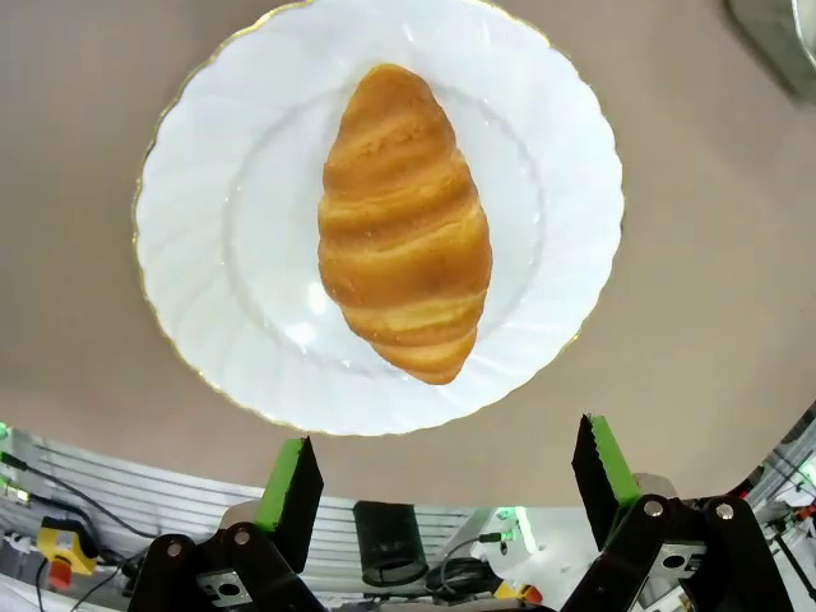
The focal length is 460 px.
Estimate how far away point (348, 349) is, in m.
0.230
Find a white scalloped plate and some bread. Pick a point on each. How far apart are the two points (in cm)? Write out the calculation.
White scalloped plate: pixel (231, 188), depth ≈ 17.3 cm
Bread: pixel (403, 251), depth ≈ 16.3 cm
Difference in the image plane ≈ 7.5 cm
Depth difference = 17.3 − 16.3 = 1.0 cm
Distance = √(difference in the image plane² + depth difference²) = √(7.5² + 1.0²) = 7.6 cm
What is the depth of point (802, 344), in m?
0.341
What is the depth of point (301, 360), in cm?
22.7
